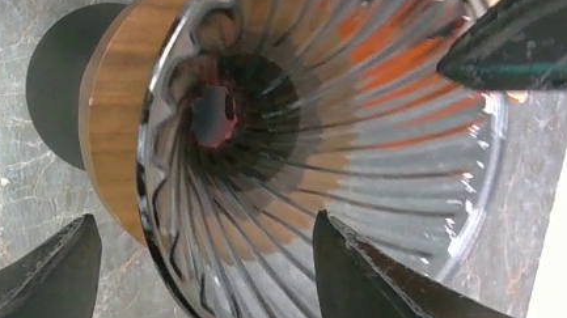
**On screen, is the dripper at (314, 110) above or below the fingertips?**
above

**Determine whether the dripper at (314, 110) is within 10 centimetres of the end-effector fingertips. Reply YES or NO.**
YES

